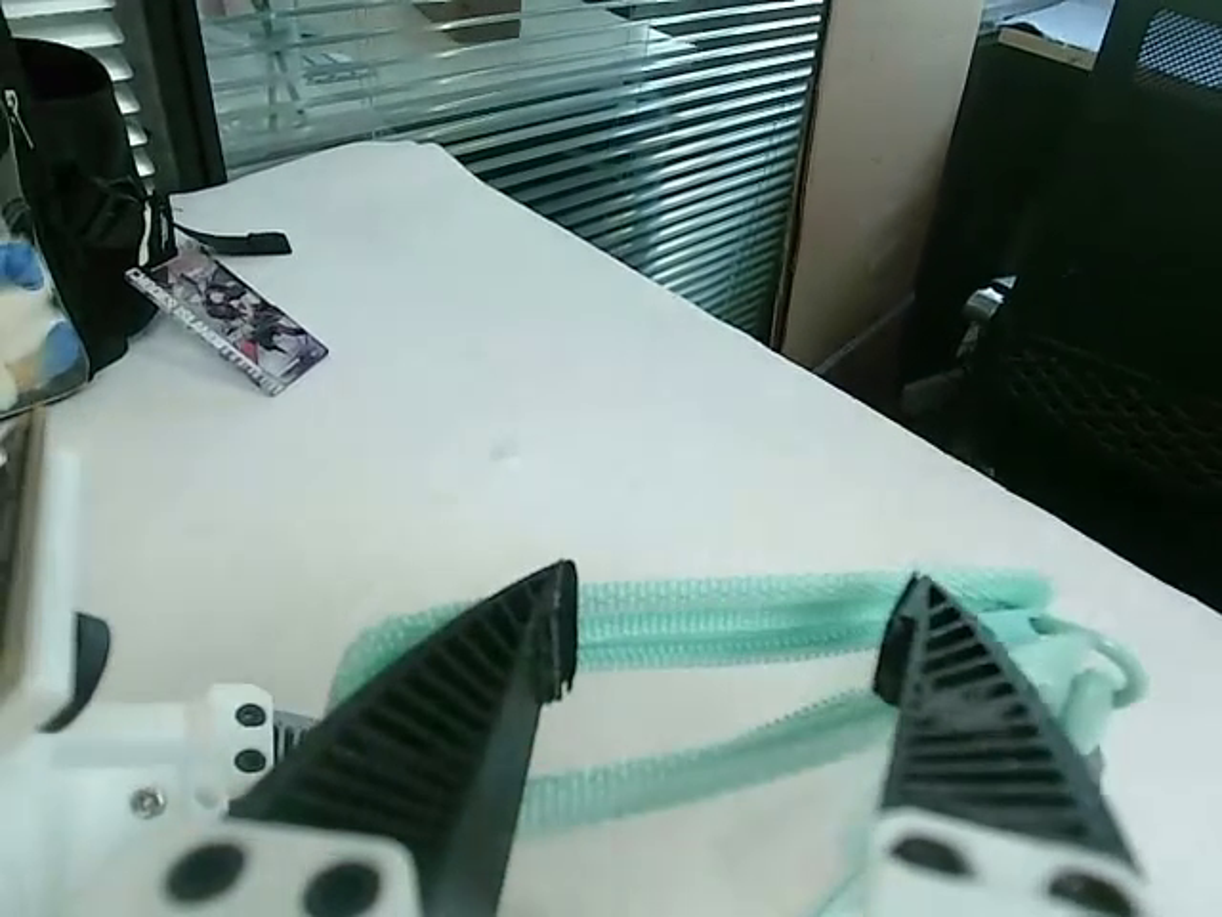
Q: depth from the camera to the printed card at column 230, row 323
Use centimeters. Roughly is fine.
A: ~47 cm.
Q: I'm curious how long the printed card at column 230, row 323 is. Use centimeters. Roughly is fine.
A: ~10 cm.
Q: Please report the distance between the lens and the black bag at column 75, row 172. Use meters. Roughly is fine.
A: ~0.43 m.
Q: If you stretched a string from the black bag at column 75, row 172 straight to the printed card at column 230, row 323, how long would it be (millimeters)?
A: ~99 mm.
